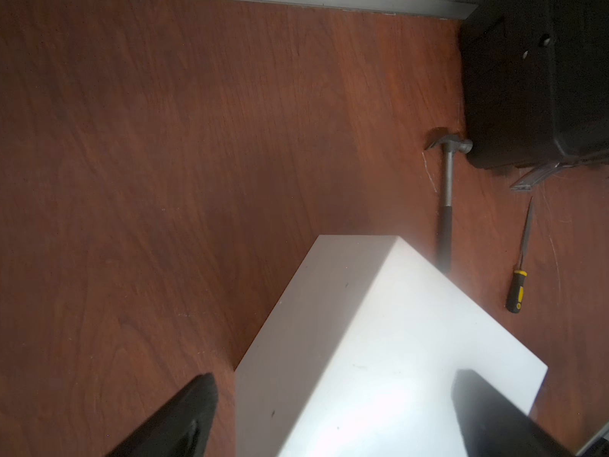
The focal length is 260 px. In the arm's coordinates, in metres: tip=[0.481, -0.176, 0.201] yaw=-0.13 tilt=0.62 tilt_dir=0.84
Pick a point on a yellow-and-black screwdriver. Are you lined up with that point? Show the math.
Yellow-and-black screwdriver: at (514, 302)
Spot straight below the gripper: (273, 290)
Gap right in the image ≈ 0.359 m
Gap up in the image ≈ -0.041 m
Image right, in the arm's axes = (cos(yaw), sin(yaw)) = (cos(-0.13), sin(-0.13)) = (0.992, -0.130)
Image up, in the arm's axes = (-sin(yaw), cos(yaw)) = (0.130, 0.992)
Move = gap right * image right + gap up * image up = 0.359 * (0.992, -0.130) + (-0.041) * (0.130, 0.992) = (0.351, -0.087) m
New position = tip + move = (0.481, -0.176) + (0.351, -0.087) = (0.832, -0.263) m
Distance to move = sqrt(0.351^2 + (-0.087)^2) = 0.362 m
Lined up (within 0.02 m)? 0.362 >= 0.02, so no
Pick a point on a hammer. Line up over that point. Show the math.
Hammer: at (450, 141)
Spot straight below the gripper: (273, 290)
Gap right in the image ≈ 0.224 m
Gap up in the image ≈ 0.168 m
Image right, in the arm's axes = (cos(yaw), sin(yaw)) = (cos(-0.13), sin(-0.13)) = (0.992, -0.130)
Image up, in the arm's axes = (-sin(yaw), cos(yaw)) = (0.130, 0.992)
Move = gap right * image right + gap up * image up = 0.224 * (0.992, -0.130) + 0.168 * (0.130, 0.992) = (0.244, 0.138) m
New position = tip + move = (0.481, -0.176) + (0.244, 0.138) = (0.725, -0.038) m
Distance to move = sqrt(0.244^2 + 0.138^2) = 0.280 m
Already lined up (within 0.02 m)? 0.280 >= 0.02, so no
